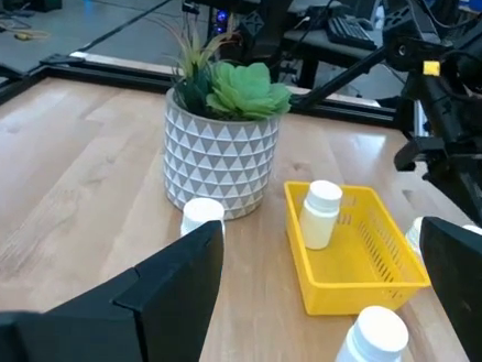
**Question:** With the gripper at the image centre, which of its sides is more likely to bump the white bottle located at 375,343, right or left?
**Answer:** right

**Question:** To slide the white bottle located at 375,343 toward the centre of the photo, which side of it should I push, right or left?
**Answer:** right

